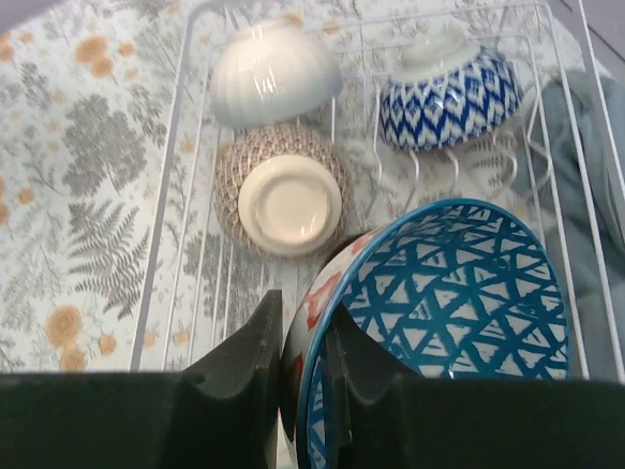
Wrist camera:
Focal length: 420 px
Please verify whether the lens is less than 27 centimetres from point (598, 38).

no

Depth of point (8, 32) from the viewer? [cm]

Point (8, 32) sits about 60.3 centimetres away.

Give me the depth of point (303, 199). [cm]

The depth is 29.1 centimetres.

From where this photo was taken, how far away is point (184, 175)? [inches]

About 17.8 inches.

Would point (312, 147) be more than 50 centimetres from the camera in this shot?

no

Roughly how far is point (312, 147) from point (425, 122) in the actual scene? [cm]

Straight line: 8.6 centimetres.

